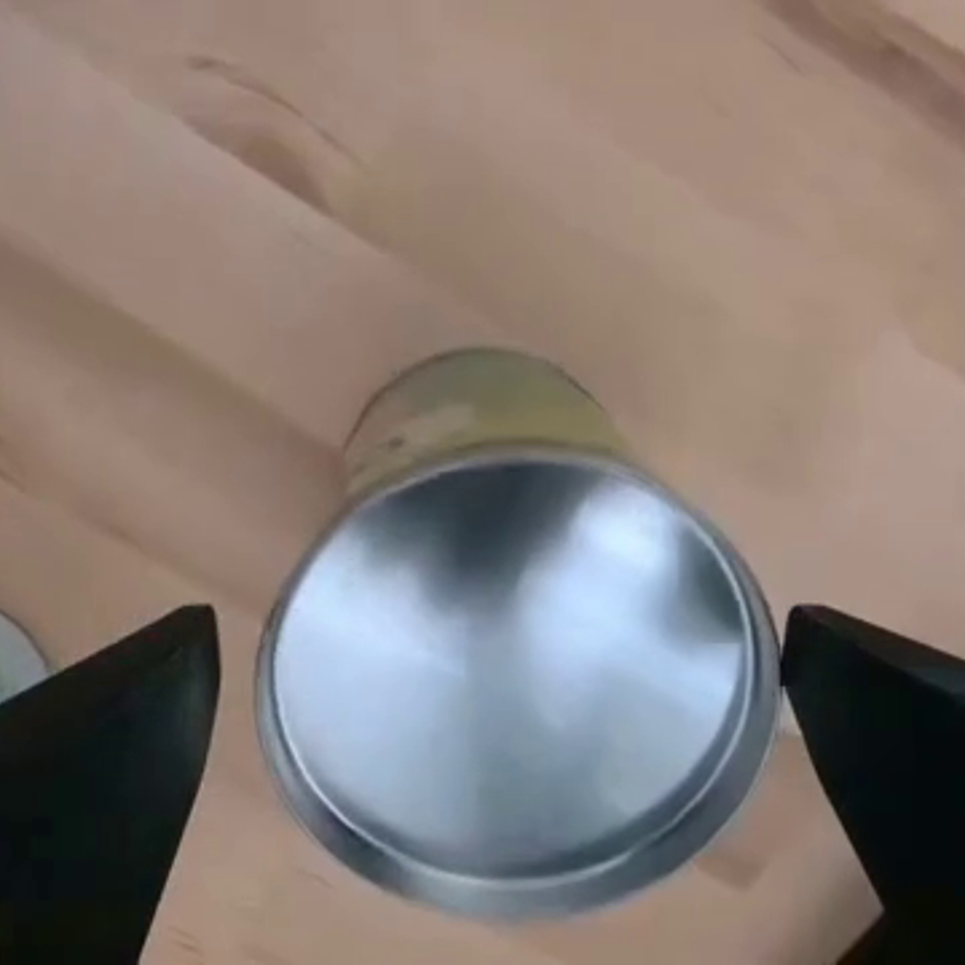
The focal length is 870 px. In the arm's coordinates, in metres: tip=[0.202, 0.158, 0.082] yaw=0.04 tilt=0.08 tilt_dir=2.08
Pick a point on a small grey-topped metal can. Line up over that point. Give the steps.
Small grey-topped metal can: pixel (419, 725)
Where the gripper would land: (493, 450)
Offset right in the image ≈ -0.012 m
Offset up in the image ≈ -0.015 m
Image right, in the arm's axes = (cos(yaw), sin(yaw)) = (cos(0.04), sin(0.04)) = (0.999, 0.040)
Image up, in the arm's axes = (-sin(yaw), cos(yaw)) = (-0.040, 0.999)
Move = offset right × image right + offset up × image up = -0.012 × (0.999, 0.040) + (-0.015) × (-0.040, 0.999) = (-0.011, -0.015) m
New position = tip + move = (0.202, 0.158) + (-0.011, -0.015) = (0.191, 0.143) m
Distance to move = √((-0.011)² + (-0.015)²) = 0.019 m
Already lined up (within 0.02 m)? 0.019 < 0.02, so yes
